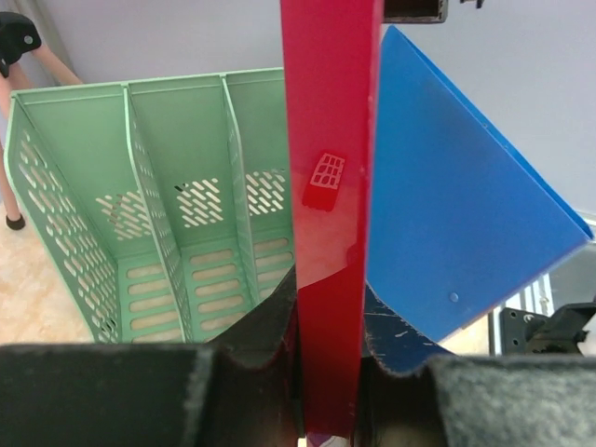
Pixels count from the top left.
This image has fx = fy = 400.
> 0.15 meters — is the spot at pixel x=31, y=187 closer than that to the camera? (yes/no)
No
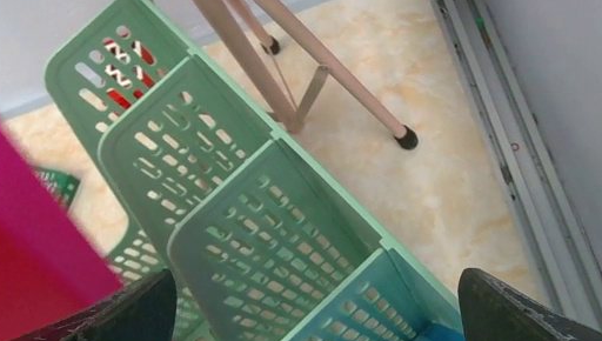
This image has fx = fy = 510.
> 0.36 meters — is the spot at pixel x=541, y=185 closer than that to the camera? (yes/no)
No
